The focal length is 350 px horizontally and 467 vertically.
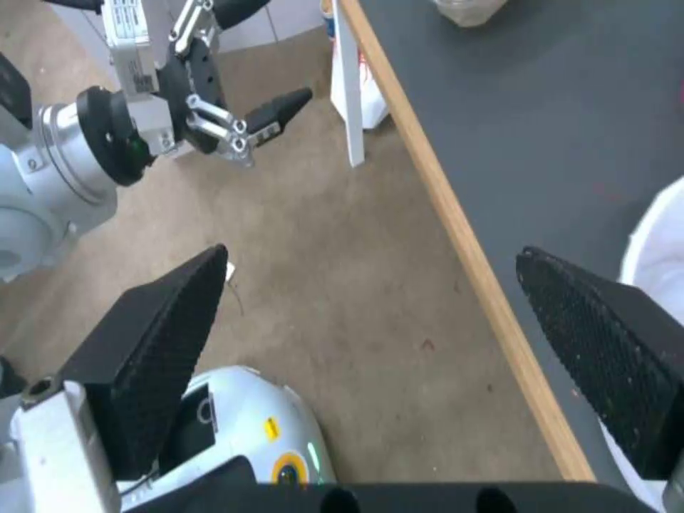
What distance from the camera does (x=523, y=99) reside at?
383 millimetres

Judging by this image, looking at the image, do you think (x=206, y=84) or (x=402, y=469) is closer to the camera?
(x=206, y=84)

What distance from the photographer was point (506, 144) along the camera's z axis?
370 mm

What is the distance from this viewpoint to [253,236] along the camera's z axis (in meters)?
1.291

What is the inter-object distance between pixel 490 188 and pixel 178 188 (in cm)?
134.8

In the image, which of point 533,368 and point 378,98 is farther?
point 378,98

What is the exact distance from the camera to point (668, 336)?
0.246 ft

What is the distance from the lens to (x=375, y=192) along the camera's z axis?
124.5 centimetres

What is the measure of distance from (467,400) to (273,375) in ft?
1.983

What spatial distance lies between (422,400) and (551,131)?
77.9 centimetres

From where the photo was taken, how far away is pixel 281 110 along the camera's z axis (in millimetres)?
292

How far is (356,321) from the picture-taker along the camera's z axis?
1.129 m

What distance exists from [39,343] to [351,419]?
1242 millimetres

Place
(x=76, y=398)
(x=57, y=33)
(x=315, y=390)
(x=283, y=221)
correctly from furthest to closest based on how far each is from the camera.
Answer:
1. (x=57, y=33)
2. (x=283, y=221)
3. (x=315, y=390)
4. (x=76, y=398)

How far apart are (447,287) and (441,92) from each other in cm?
76.0

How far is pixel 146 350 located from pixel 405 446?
3.366 feet

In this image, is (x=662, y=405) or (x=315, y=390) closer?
(x=662, y=405)

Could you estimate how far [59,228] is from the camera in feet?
1.029

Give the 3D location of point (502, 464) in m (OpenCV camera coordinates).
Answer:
(0.435, 0.429, 0.936)

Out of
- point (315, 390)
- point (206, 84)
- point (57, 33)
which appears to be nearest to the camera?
point (206, 84)

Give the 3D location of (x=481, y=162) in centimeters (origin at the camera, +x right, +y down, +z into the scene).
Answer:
(14.8, -7.5, 37.0)

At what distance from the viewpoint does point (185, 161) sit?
1.445 m

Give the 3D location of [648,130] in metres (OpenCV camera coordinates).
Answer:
(0.310, -0.095, 0.348)
